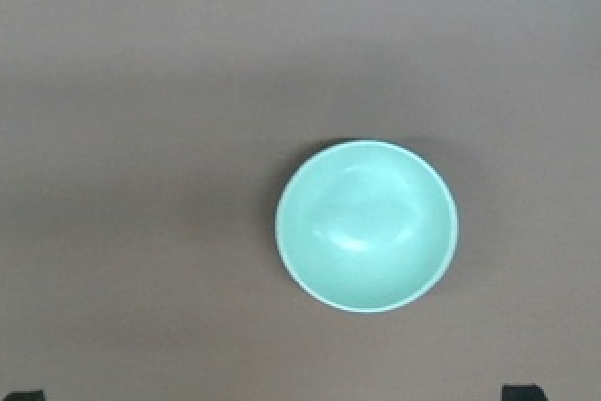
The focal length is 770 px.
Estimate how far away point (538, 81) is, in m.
0.60
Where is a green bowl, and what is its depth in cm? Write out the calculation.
Location: (368, 218)
Opposite edges: (275, 226), (457, 226)
Span in pixels = 457 - 275 = 182 px
Physical span: about 14.0 cm
Depth = focal length * physical span / span in pixels = 770 * 14.0 / 182 = 59.2 cm
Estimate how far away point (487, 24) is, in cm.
58.9
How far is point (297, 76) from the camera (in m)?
0.60
